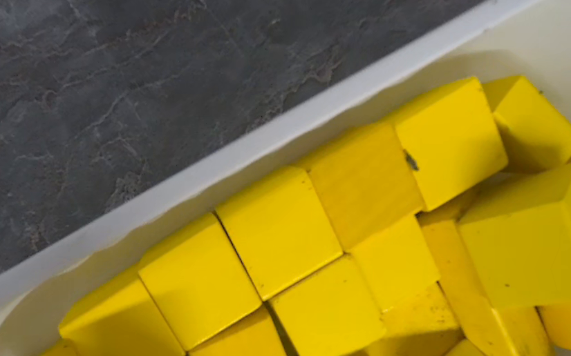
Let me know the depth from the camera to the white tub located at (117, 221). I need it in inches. 4.1 inches
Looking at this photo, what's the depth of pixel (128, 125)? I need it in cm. 16.4 centimeters
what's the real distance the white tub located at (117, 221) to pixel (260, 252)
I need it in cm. 5.4 centimeters
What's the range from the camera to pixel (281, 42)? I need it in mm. 177 millimeters
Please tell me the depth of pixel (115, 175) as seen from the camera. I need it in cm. 16.3 centimeters
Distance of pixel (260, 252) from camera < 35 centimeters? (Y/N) Y
